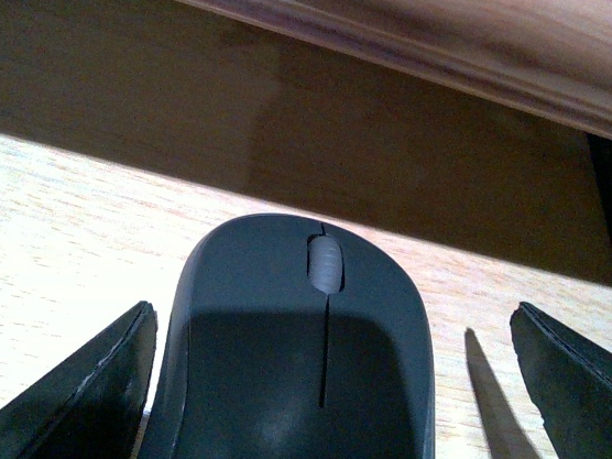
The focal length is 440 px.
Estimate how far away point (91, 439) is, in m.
0.07
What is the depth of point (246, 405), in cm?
7.8
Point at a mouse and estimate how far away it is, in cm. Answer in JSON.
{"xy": [293, 372], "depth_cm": 8.3}
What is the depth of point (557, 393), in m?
0.09
